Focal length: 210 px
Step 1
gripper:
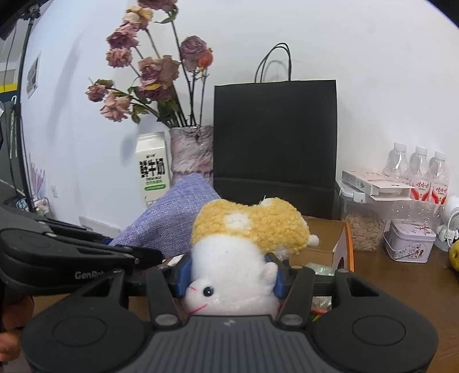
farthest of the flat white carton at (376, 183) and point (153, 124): point (153, 124)
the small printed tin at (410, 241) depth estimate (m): 0.30
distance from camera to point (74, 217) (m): 1.05
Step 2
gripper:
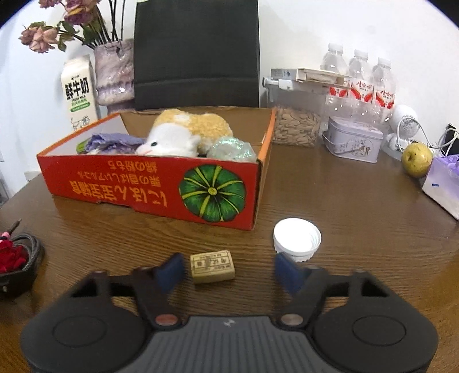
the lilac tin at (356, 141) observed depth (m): 0.32
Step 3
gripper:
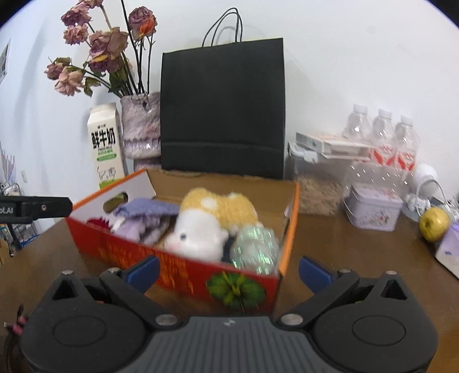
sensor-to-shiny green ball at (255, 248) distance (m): 0.22
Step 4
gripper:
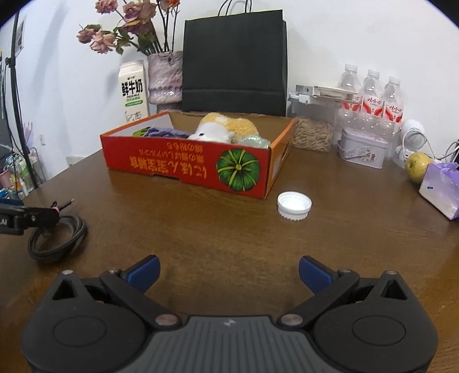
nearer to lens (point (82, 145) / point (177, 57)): point (177, 57)
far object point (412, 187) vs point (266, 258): point (412, 187)
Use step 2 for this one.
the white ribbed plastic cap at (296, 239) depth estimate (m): 0.17
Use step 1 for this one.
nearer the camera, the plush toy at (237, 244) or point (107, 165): plush toy at (237, 244)
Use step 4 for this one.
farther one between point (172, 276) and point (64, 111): point (64, 111)
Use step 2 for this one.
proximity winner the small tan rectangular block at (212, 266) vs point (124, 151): small tan rectangular block at (212, 266)
